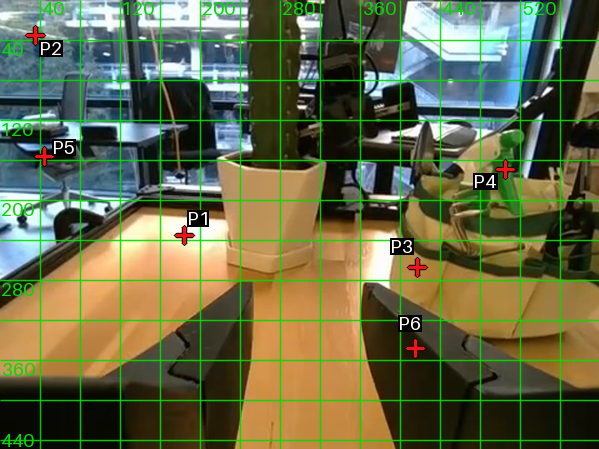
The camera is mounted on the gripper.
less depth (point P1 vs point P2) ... Point P1.
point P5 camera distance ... 280.9 cm.
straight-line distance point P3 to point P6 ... 32.3 cm.
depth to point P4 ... 39.5 cm.
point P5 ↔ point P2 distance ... 128.0 cm.
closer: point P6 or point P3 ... Point P6.
